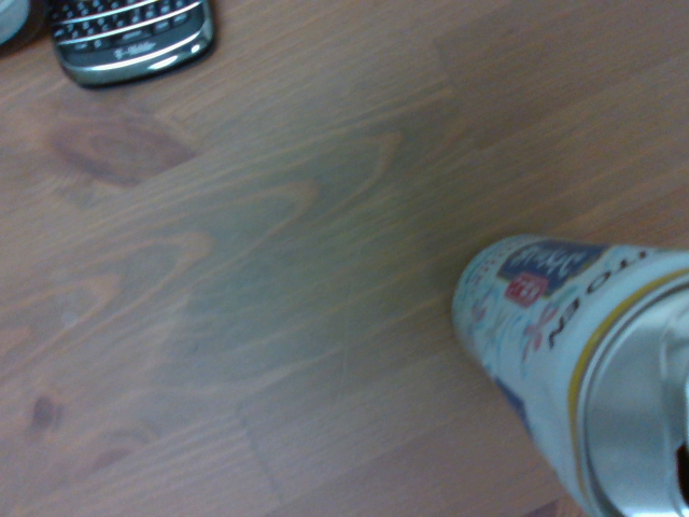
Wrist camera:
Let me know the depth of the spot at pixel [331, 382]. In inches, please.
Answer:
About 10.1 inches.
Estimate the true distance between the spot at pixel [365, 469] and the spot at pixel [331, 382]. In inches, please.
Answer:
About 1.4 inches.
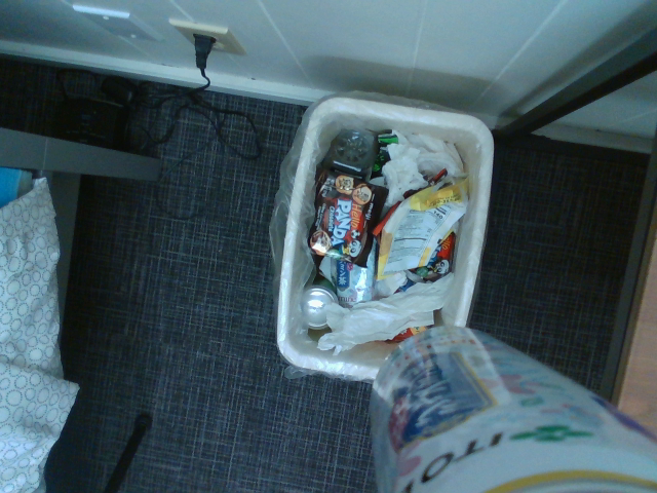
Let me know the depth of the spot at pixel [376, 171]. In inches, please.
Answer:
About 32.4 inches.
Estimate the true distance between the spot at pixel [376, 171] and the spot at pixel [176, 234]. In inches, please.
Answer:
About 13.8 inches.
